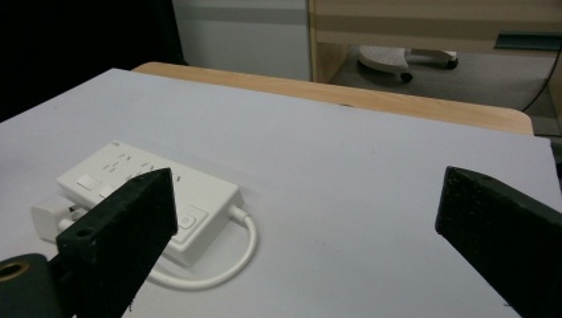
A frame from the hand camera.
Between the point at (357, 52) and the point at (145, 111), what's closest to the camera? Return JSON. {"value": "point at (145, 111)"}
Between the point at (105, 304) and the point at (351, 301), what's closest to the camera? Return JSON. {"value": "point at (105, 304)"}
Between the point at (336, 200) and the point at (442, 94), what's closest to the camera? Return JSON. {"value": "point at (336, 200)"}
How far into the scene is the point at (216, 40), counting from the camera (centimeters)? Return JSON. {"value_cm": 160.5}
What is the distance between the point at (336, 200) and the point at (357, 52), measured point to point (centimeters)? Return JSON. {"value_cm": 197.5}
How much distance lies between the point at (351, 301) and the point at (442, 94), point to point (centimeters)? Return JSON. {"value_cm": 159.3}
